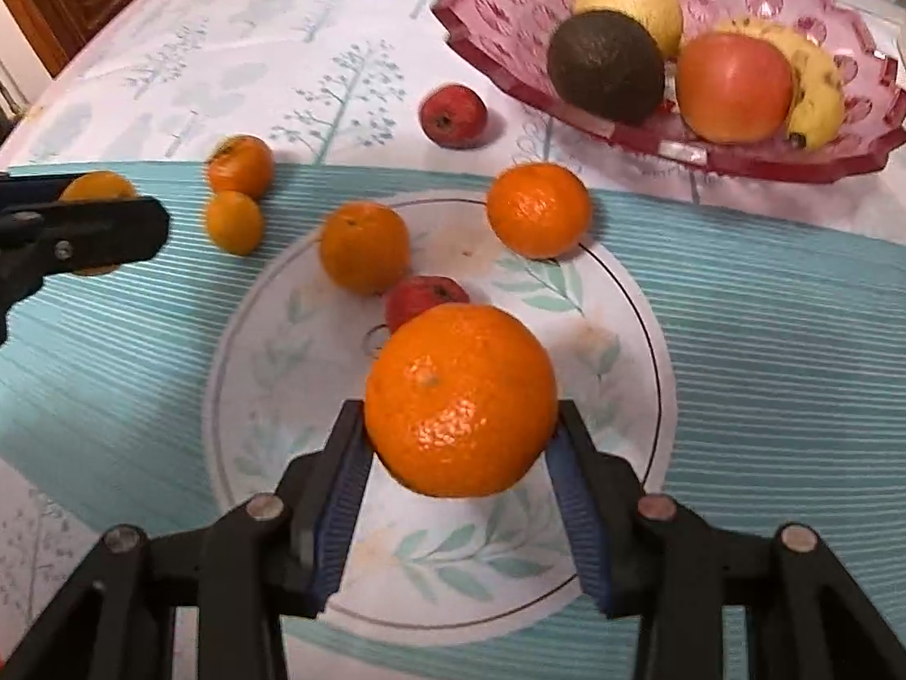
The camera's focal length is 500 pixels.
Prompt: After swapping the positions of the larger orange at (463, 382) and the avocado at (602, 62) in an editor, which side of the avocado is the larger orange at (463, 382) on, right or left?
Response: Right.

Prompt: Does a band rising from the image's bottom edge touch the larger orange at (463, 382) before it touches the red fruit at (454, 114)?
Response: Yes.

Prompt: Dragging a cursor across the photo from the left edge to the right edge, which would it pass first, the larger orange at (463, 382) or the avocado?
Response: The larger orange.

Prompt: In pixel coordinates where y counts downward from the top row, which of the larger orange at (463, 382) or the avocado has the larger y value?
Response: The larger orange.

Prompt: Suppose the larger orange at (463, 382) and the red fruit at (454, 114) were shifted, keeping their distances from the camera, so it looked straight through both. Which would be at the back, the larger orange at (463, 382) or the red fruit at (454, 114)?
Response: The red fruit.

